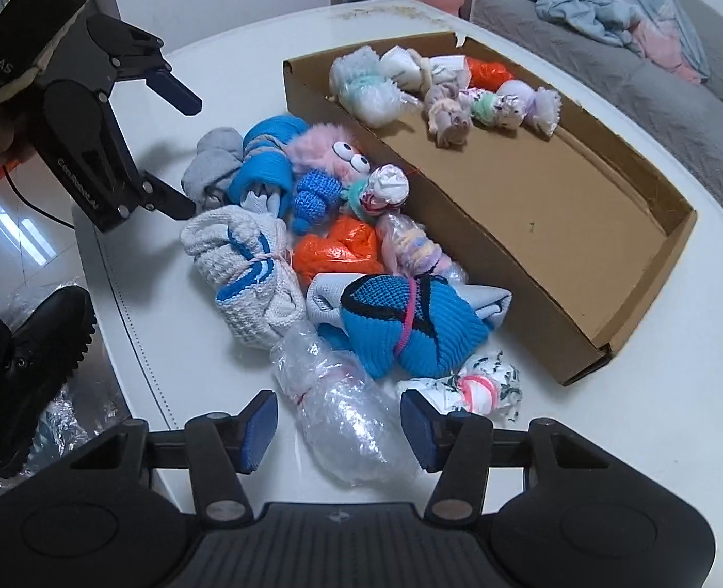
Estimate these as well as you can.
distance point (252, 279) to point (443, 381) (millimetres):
93
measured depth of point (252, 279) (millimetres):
161
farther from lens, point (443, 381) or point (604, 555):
point (443, 381)
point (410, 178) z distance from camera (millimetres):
195
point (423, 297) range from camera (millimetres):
161
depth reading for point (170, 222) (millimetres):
225
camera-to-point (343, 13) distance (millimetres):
428
